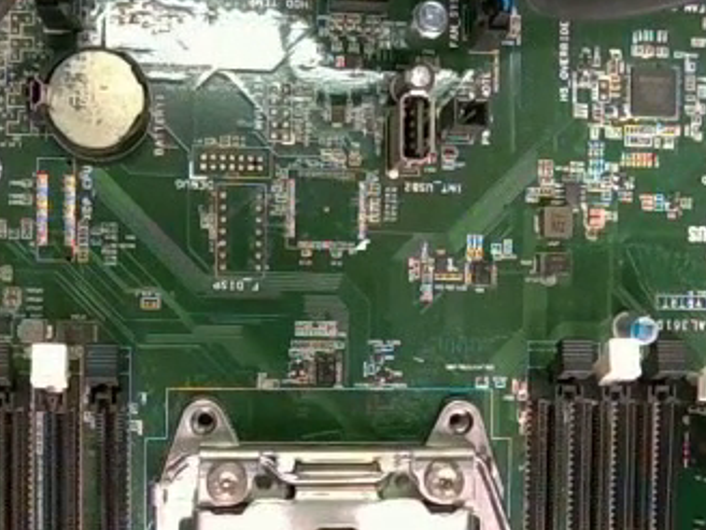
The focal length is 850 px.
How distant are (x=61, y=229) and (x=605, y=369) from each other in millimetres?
117

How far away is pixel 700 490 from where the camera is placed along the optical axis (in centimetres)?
17.9

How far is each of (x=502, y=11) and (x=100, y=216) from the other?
3.63 inches

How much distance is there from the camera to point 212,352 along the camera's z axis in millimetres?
180

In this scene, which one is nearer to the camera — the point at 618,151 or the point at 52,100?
the point at 52,100

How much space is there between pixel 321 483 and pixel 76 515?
5.2 centimetres

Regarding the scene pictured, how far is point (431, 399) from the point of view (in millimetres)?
187

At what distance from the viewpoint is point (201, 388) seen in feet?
0.59

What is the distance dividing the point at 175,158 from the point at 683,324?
12.0 centimetres

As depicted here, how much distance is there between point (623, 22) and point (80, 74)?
0.12 metres

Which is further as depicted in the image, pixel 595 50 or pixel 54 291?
pixel 595 50

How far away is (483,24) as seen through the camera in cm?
18.6

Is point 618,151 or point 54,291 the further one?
point 618,151

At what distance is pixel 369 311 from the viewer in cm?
18.6

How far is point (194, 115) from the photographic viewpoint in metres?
0.18

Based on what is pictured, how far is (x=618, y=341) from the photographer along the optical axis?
175 millimetres

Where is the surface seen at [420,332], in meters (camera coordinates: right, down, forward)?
(0.015, 0.015, 0.187)

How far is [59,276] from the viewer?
0.18 m

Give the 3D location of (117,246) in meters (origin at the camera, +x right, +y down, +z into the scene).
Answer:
(-0.050, -0.004, 0.179)

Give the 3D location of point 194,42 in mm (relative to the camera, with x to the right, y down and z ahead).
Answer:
(-34, -47, 185)

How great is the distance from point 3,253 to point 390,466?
9.3cm
